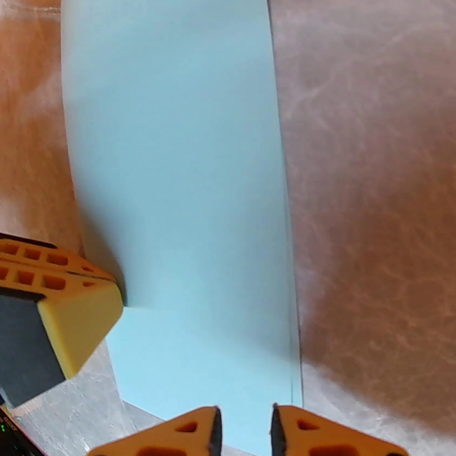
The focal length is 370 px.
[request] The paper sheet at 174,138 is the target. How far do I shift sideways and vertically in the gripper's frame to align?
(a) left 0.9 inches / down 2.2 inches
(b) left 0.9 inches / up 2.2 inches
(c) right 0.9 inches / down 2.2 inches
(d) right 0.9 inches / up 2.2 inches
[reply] b
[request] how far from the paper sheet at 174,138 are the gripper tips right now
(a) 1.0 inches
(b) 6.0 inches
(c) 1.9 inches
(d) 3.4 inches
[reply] d
